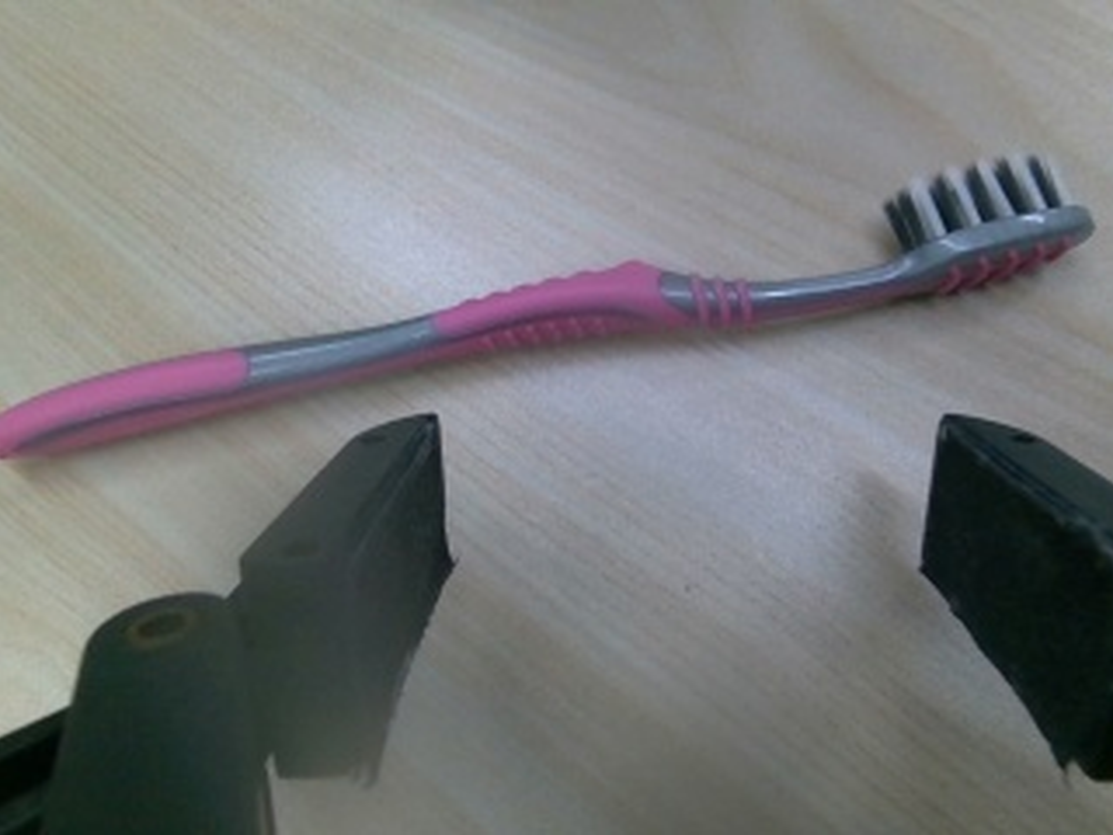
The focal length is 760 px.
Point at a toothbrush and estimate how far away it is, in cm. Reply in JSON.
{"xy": [986, 220], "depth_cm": 12.3}
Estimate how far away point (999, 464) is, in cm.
8.0
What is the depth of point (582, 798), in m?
0.114
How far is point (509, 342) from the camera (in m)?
0.126
